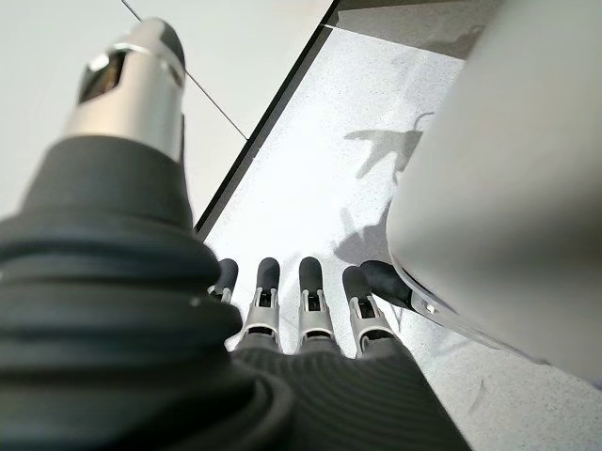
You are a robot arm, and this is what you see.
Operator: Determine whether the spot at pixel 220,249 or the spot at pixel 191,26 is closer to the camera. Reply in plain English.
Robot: The nearer one is the spot at pixel 191,26.
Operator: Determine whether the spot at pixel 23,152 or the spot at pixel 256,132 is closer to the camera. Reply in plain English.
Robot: The nearer one is the spot at pixel 23,152.
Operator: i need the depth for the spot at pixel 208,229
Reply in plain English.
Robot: 734 mm or so.
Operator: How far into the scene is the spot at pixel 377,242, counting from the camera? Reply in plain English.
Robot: Somewhere near 647 mm.
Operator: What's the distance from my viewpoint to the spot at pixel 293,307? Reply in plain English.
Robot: Its depth is about 647 mm.
